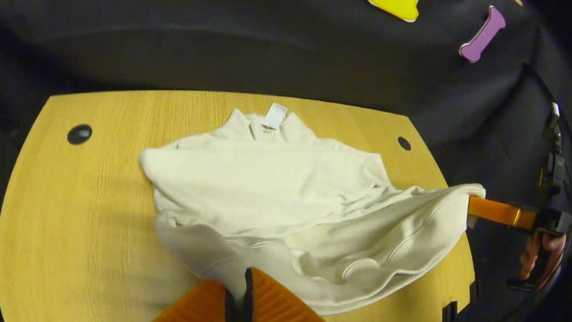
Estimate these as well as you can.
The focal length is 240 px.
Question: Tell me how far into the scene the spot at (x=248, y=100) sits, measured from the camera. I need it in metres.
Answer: Depth: 0.551 metres.

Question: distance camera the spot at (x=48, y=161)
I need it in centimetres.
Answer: Roughly 29.6 centimetres from the viewpoint.

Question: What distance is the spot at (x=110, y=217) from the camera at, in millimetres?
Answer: That's 288 millimetres.

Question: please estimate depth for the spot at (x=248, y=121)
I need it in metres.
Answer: Estimated at 0.480 metres.

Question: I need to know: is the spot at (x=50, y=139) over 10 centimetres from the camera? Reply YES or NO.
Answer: YES

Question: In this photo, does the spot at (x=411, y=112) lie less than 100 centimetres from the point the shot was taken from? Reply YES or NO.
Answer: YES

